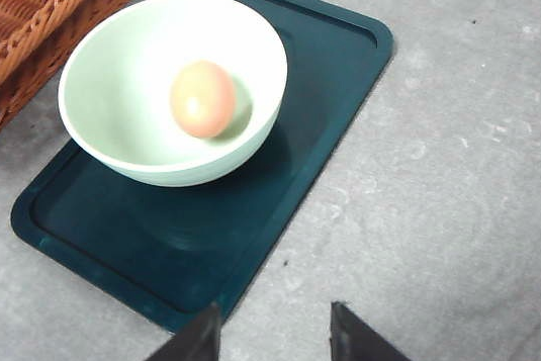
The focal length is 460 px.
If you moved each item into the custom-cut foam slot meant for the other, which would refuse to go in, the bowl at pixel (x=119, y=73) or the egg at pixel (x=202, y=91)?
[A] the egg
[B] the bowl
B
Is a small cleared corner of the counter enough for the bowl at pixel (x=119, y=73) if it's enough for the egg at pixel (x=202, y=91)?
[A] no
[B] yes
A
